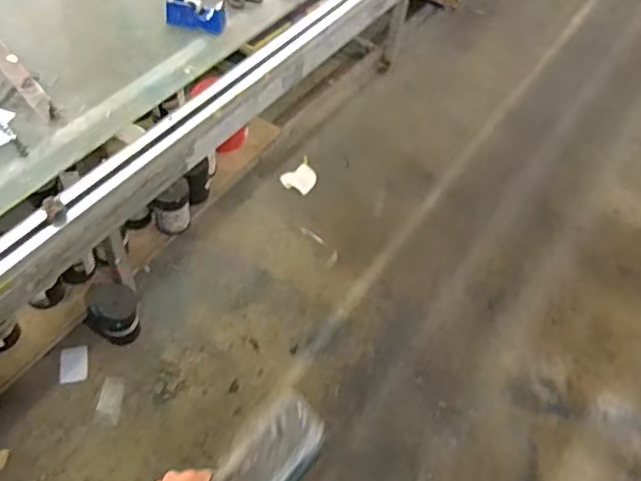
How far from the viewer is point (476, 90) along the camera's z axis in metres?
2.241

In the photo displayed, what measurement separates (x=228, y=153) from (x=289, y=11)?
58.0 cm

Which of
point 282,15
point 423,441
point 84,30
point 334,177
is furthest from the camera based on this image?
point 334,177

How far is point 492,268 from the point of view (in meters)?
1.805

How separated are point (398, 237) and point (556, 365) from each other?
57.1 centimetres

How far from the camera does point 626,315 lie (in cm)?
175.6

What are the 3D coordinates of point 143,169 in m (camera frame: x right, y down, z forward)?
(-0.297, -0.119, 0.974)

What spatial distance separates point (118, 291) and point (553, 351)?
119.7 centimetres

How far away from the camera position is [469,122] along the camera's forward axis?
213.7 centimetres

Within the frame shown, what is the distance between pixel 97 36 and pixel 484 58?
1.663m

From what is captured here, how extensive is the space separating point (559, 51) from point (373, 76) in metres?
0.822

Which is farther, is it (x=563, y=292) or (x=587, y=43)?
(x=587, y=43)

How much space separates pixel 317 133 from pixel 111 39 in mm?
970

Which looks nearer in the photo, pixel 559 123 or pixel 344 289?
pixel 344 289

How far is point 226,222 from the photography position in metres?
1.829

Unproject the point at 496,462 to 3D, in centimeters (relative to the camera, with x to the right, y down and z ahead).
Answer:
(43.0, 54.4, 147.3)

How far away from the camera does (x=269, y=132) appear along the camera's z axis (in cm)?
193.6

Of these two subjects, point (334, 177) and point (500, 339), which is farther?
point (334, 177)

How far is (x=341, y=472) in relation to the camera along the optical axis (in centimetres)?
142.5

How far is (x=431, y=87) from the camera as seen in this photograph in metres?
2.221

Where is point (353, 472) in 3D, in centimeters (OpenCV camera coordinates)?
(7.8, 56.1, 143.1)

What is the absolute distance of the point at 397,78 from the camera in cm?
224.4

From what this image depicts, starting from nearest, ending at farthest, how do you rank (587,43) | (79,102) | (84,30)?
(79,102) → (84,30) → (587,43)
